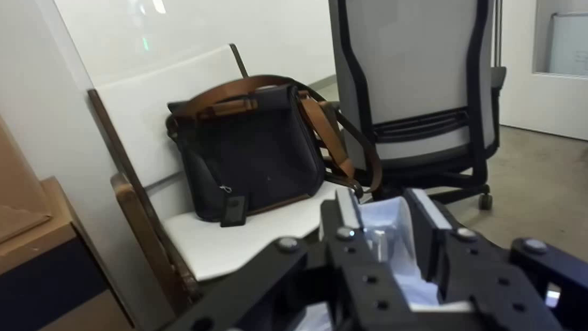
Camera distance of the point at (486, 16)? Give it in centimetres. 105.9 centimetres.
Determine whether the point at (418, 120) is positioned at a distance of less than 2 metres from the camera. Yes.
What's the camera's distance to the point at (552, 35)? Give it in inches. 84.9 inches.
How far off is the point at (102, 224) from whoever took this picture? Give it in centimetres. 96.1 centimetres.
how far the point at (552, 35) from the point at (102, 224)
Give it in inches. 94.8 inches.
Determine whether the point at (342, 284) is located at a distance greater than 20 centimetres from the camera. No.
